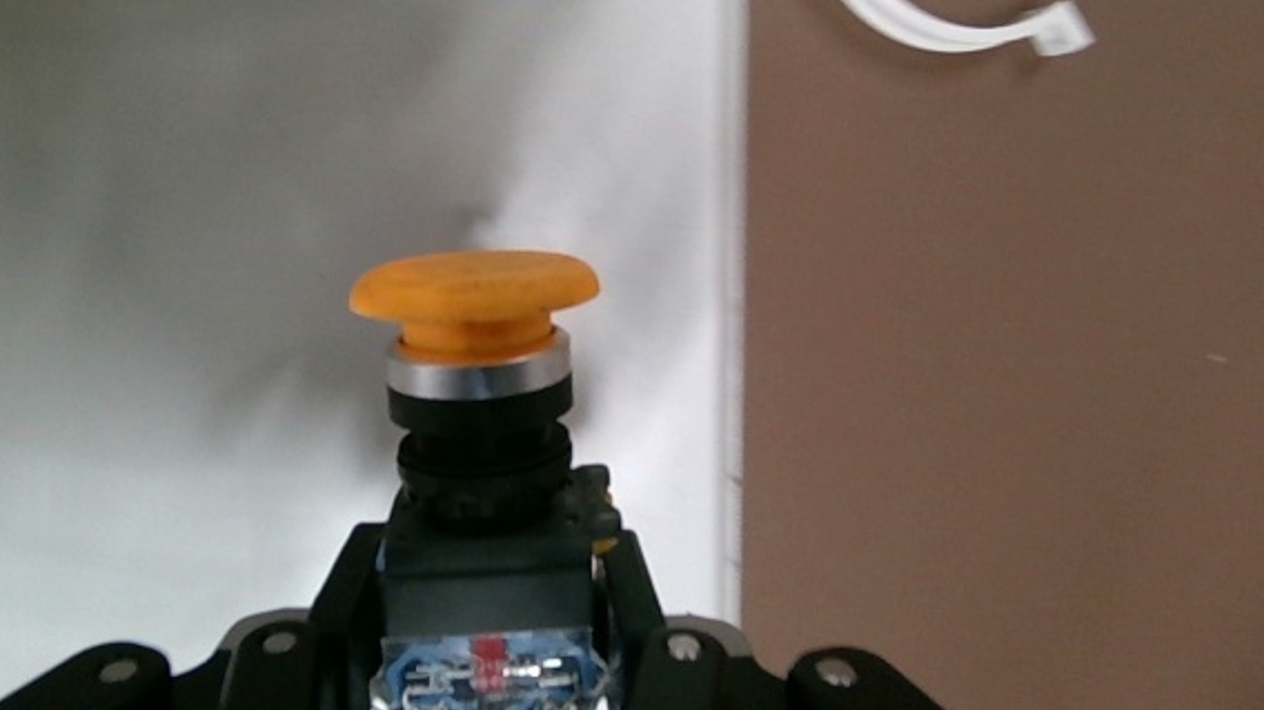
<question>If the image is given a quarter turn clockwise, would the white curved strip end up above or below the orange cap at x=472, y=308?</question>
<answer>Below.</answer>
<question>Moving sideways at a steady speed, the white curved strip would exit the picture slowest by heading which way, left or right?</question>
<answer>Left.</answer>
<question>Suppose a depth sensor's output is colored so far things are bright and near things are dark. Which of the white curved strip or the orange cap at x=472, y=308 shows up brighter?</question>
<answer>The white curved strip.</answer>
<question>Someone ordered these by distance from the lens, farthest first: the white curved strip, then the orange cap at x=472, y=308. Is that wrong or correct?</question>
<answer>Correct.</answer>
